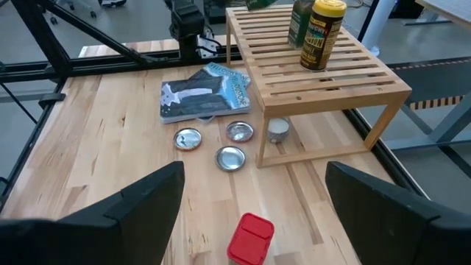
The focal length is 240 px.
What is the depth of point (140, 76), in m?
0.698
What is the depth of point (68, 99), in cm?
62.8
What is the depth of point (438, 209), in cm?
6.3
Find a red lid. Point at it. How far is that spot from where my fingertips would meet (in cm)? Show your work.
Where the fingertips would meet: pixel (257, 172), depth ≈ 10.9 cm
Red lid: pixel (247, 249), depth ≈ 30.1 cm
Ahead = object depth - fingertip depth = 30.1 - 10.9 = 19.2 cm
Right of the fingertips ≈ 0.6 cm
Down from the fingertips ≈ 13.1 cm
Distance = √(ahead² + right² + down²) = √(19.2² + 0.6² + 13.1²) = 23.3 cm
